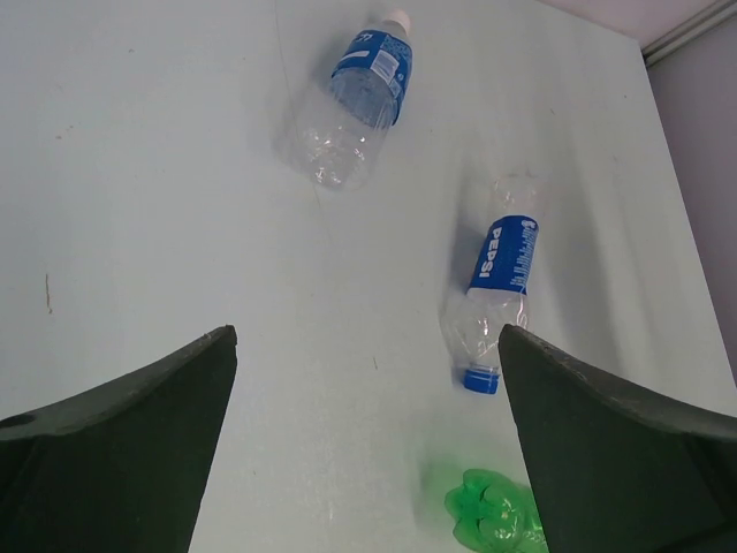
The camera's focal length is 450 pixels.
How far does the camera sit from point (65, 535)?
0.070 m
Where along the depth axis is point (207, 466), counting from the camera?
0.125 m
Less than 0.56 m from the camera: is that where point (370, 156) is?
yes
